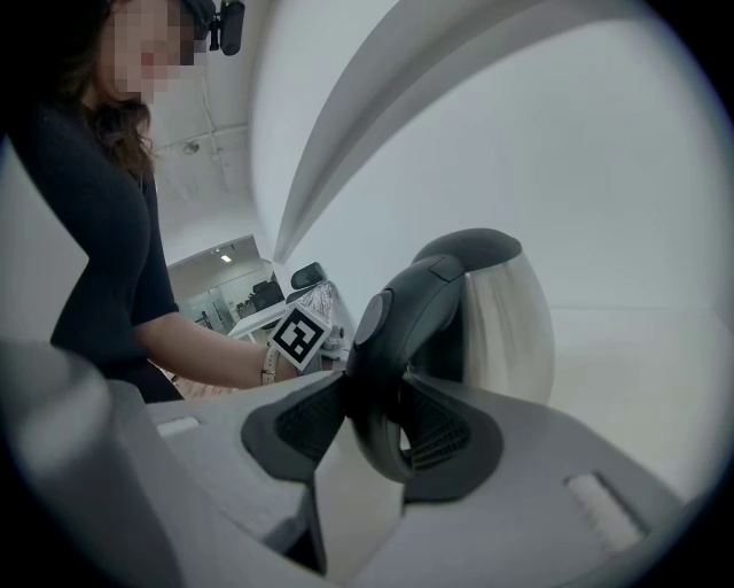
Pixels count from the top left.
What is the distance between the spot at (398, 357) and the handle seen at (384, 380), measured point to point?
1.4 cm
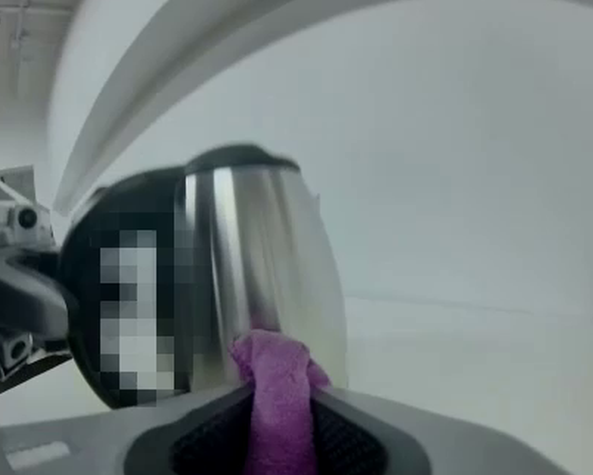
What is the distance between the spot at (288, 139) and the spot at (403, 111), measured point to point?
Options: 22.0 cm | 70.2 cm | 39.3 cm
22.0 cm
